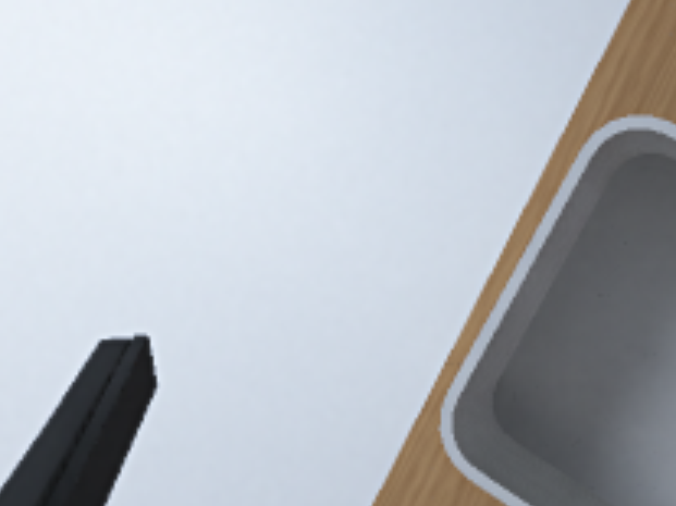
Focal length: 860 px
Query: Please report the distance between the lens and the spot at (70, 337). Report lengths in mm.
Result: 596
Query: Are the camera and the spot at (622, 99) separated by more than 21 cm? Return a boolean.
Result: true
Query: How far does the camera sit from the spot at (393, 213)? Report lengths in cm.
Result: 50.3
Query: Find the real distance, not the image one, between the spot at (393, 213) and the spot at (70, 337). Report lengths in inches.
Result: 9.5
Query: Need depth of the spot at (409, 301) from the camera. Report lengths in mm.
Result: 497
